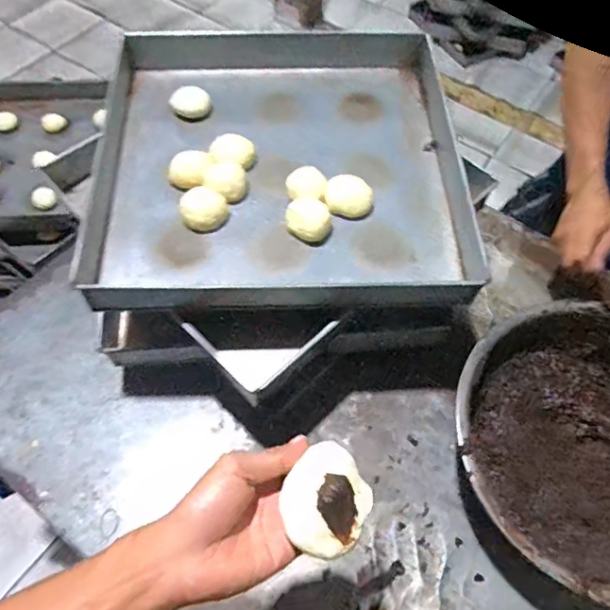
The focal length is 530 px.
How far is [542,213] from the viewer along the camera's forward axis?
98.1 centimetres

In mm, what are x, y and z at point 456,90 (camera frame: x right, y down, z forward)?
(594, -842, 2093)

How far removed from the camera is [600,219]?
0.706 meters

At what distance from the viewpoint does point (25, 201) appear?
4.138ft

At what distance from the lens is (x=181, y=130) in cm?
75.6

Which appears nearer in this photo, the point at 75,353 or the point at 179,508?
the point at 179,508

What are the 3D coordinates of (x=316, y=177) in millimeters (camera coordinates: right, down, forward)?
(15, -165, 689)

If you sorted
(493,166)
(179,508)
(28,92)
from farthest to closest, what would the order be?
(493,166) > (28,92) > (179,508)

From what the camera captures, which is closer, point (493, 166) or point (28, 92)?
point (28, 92)

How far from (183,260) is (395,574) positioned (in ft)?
1.527

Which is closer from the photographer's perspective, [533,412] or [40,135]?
[533,412]

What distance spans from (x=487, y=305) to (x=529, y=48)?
1839 millimetres

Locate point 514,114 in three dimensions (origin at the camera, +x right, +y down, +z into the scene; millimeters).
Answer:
(850, -773, 2170)

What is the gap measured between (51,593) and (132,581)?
4.8 cm

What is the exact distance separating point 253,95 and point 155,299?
1.208ft

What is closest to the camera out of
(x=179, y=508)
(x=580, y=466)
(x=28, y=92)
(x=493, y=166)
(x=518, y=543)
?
(x=179, y=508)

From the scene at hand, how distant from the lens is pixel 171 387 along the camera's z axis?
741 millimetres

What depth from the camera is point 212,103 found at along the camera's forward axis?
778 mm

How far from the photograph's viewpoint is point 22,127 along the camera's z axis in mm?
1325

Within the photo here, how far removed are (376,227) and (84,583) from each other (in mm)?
507

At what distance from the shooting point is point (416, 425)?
74.3cm

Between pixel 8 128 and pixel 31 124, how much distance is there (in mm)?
55

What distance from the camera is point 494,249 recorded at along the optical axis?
0.905m
